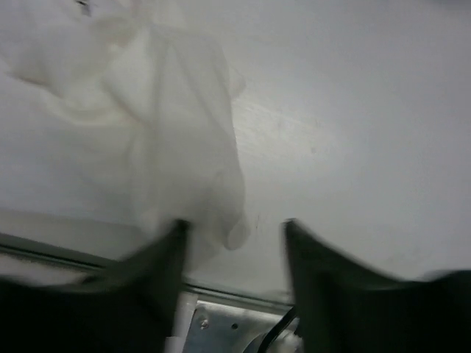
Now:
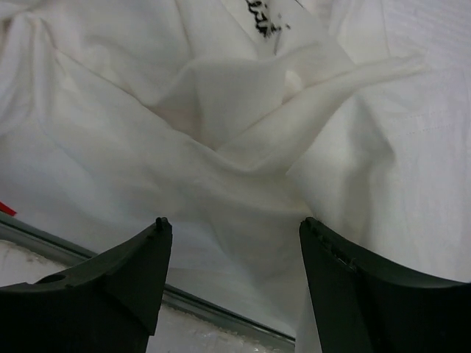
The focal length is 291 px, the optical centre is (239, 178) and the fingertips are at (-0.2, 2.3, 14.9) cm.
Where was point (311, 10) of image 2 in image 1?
[125, 3]
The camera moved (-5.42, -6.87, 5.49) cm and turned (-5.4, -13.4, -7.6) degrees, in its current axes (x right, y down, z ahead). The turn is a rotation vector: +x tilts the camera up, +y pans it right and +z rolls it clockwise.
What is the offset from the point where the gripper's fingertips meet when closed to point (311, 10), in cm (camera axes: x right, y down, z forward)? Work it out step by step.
In image 1: (125, 3)
Lens distortion: small
With the camera's turn undone = (125, 3) rotated by (5.4, 13.4, 7.6) degrees = (219, -35)
Shift in x = 219 − 311 = -92 px
Pixels from centre = 219 − 239 = -20 px
Depth = (focal length × move right − pixels from centre × move ahead) / shift = (291 × (-5.42) − (-20) × 5.49) / (-92) = (-1577.22 − (-109.8)) / (-92) = -1467.42 / (-92) = 16.0 cm
Right of the camera ≈ 4.1 cm
Down from the camera ≈ -9.4 cm
Offset = (right, down, depth) − fingertips = (4.1, -9.4, 16.0) − (-0.2, 2.3, 14.9) = (4.3, -11.7, 1.1) cm
Would the fingertips close on that exact spot? no
